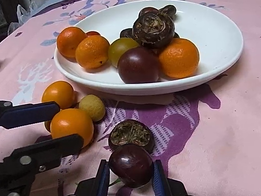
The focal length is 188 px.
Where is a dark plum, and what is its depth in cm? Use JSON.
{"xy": [131, 165], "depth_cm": 10.9}
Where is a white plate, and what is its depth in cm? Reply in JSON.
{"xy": [221, 39], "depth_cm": 22.1}
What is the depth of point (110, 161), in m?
0.118
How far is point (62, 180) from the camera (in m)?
0.151
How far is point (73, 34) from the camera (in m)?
0.211
